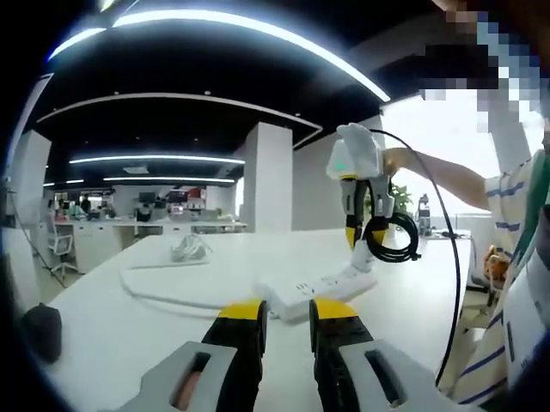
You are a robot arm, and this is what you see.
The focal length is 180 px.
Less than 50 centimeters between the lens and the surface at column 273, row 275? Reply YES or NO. YES
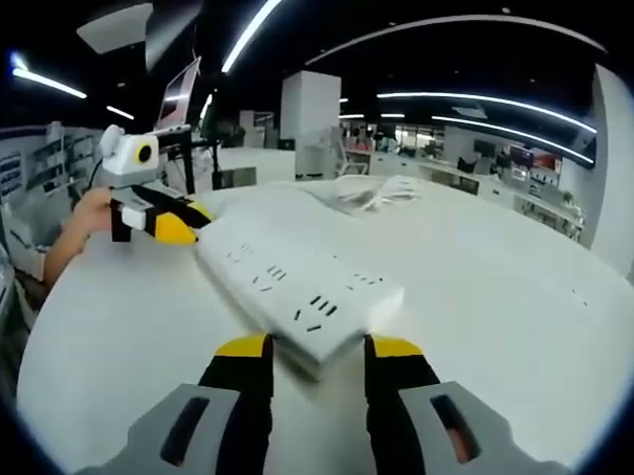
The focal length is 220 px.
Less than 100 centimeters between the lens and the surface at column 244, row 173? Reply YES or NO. NO
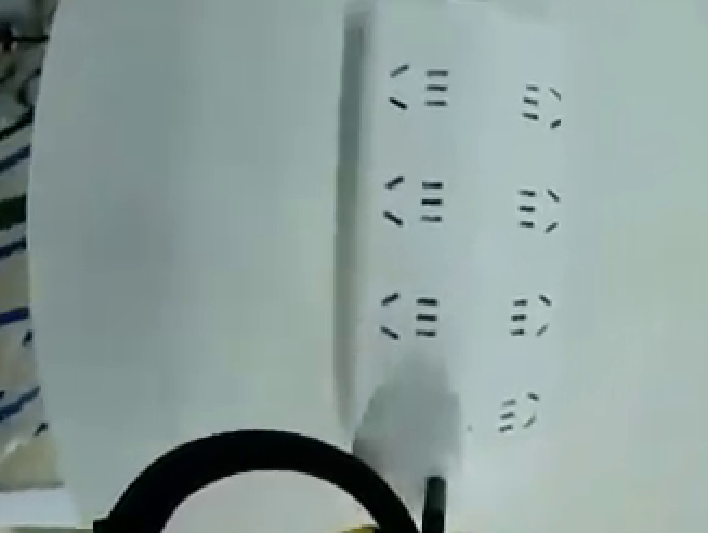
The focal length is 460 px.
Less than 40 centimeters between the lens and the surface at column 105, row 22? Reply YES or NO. YES
